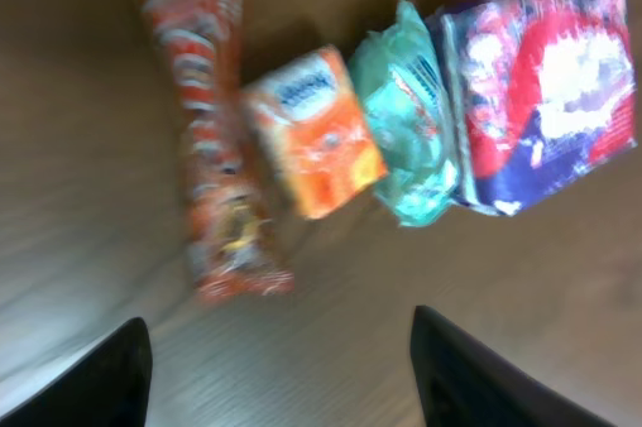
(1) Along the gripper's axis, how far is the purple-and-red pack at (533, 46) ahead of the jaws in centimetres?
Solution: Around 15.8cm.
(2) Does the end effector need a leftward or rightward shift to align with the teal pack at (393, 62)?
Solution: Right.
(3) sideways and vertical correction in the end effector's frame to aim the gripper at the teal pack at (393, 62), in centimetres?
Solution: 6.0cm to the right, then 4.8cm up.
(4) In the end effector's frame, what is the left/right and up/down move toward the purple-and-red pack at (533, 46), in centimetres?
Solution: 13.8cm to the right, then 5.5cm up.
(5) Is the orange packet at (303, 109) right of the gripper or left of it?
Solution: Right.
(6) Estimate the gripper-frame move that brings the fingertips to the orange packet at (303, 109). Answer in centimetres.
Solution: 1.5cm to the right, then 2.8cm up, then 12.5cm forward.
